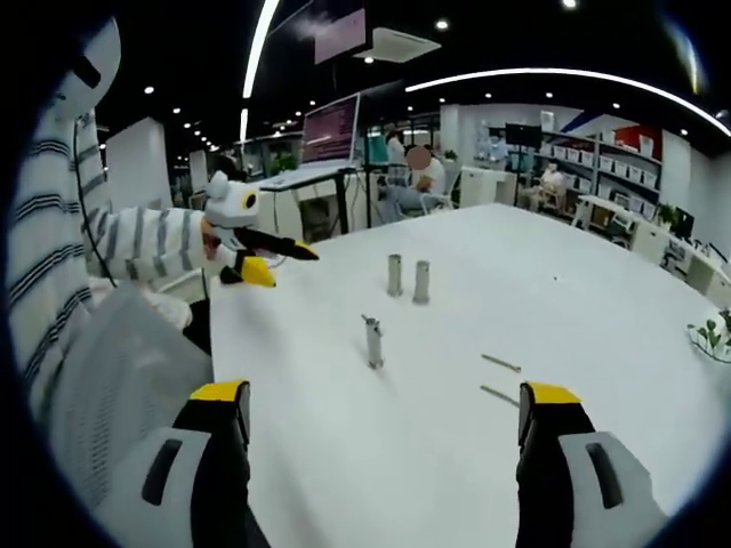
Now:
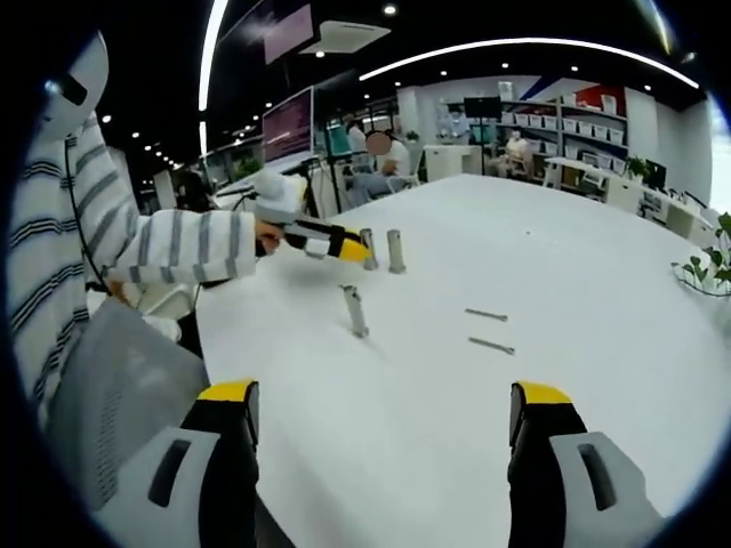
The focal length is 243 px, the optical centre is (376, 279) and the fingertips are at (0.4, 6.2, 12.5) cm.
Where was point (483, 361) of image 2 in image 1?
[491, 411]
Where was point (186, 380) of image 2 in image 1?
[191, 374]
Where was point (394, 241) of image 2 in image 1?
[422, 273]
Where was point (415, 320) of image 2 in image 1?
[431, 358]
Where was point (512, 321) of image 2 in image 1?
[524, 371]
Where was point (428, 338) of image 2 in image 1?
[442, 379]
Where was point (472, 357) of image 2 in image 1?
[481, 406]
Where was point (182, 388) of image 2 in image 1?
[184, 383]
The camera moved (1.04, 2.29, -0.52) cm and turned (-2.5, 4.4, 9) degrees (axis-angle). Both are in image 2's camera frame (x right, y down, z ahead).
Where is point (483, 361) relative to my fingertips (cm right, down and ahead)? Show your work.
Match in image 1: (491, 411)
Lens distortion: too large to triangulate
Depth ≈ 21.3 cm
Right of the camera ≈ 10.6 cm
Down from the camera ≈ 8.1 cm
From the fingertips = (right, down, depth) - fingertips = (10.6, 8.1, 21.3) - (0.4, 6.2, 12.5) = (10.2, 1.9, 8.8) cm
Would closing now pinch that exact spot? no
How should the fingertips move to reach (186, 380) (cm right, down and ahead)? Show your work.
Match in image 1: (191, 374)
Lens distortion: too large to triangulate
Depth ≈ 20.8 cm
Right of the camera ≈ -23.1 cm
Down from the camera ≈ 12.4 cm
From the fingertips = (right, down, depth) - fingertips = (-23.1, 12.4, 20.8) - (0.4, 6.2, 12.5) = (-23.5, 6.2, 8.3) cm
Would closing now pinch that exact spot? no
